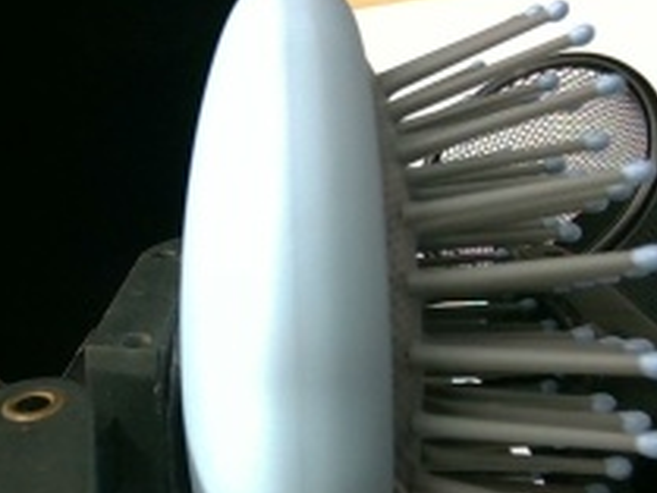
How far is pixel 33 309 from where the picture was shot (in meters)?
1.140

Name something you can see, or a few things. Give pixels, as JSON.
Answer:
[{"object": "bristles", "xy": [507, 306]}]

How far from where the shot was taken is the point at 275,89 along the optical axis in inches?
2.59

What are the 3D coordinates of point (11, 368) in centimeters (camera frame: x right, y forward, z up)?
(-53.9, 113.3, -20.8)

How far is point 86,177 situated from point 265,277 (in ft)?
3.866

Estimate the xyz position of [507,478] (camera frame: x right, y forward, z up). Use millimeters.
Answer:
(20, 78, -26)

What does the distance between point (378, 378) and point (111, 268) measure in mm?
1223

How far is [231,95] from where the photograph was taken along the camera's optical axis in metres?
0.069

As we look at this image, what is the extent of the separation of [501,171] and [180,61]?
123.4 centimetres

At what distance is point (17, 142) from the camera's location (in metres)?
1.072

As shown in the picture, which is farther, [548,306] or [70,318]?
[70,318]

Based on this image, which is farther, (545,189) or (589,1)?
(589,1)

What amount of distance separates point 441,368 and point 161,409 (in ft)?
0.101

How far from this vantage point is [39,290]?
114.1 cm

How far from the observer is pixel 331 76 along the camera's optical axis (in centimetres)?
6.7

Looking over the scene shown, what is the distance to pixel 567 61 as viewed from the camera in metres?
0.237

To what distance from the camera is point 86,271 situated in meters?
1.190
